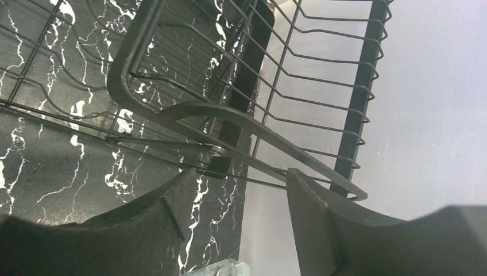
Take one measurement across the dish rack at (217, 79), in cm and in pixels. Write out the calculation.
Physical span ≈ 34.6 cm
Edge pixels: (30, 54), (369, 100)
Apparent span = √((369 - 30)² + (100 - 54)²) = 342 px
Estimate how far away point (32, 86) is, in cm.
25.5
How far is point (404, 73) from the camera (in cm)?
33.5
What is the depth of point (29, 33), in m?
0.251
